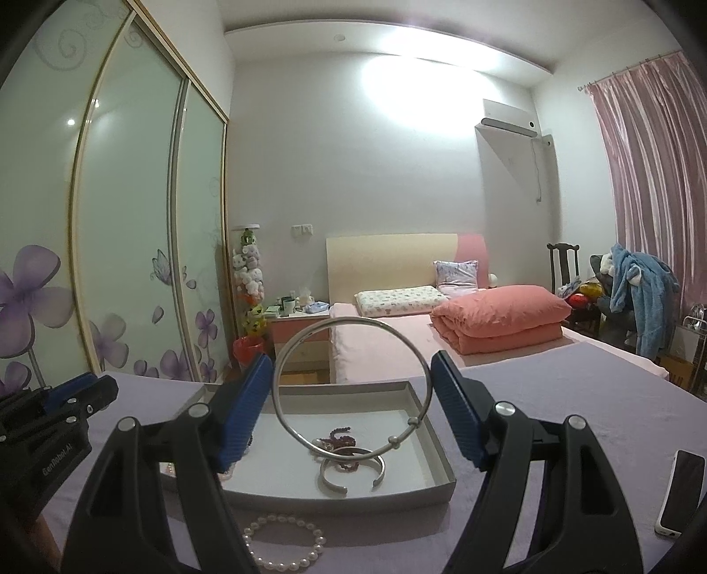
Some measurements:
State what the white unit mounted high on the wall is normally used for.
It is an air conditioner, used to cool or heat the room.
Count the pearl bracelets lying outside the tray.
just one
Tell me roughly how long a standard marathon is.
A standard marathon is about 42.2 kilometres long.
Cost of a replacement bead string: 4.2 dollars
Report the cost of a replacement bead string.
A replacement bead string costs 4.2 dollars.
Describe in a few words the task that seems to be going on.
sorting jewelry with a gripper
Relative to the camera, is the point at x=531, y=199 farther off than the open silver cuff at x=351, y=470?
Yes
